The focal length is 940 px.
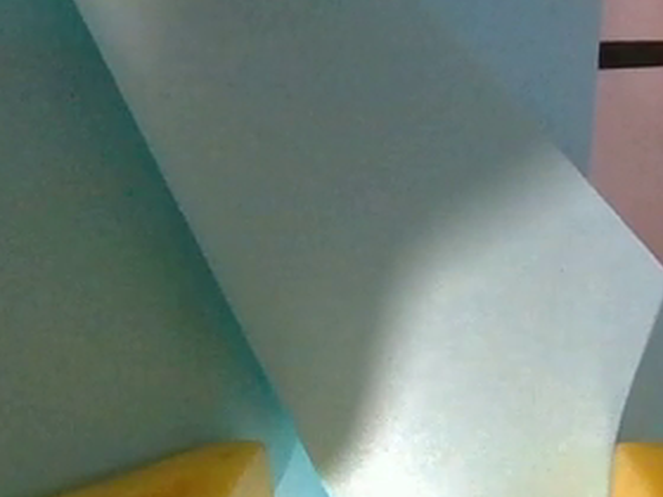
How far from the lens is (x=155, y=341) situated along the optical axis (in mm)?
90

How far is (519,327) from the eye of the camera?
3.52 inches

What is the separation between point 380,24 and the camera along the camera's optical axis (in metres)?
0.078

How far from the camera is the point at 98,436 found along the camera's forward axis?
8.9 cm

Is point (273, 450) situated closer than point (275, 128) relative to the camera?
No

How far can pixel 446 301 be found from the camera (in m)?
0.087

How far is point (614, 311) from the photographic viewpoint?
0.090 meters

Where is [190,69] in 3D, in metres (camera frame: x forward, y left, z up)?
(0.076, 0.011, 0.015)

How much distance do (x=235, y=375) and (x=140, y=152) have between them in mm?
26

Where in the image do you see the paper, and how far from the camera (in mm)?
[382, 166], 82 mm

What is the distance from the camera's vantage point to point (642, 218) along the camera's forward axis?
5.55 inches

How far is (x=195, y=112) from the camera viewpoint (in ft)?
0.255

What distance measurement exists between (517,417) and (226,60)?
0.147 ft

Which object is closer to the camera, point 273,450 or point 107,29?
point 107,29

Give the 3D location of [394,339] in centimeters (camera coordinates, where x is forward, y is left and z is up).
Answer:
(8.8, -0.6, -0.8)

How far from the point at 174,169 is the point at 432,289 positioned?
0.026m

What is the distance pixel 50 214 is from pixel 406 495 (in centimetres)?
4.4
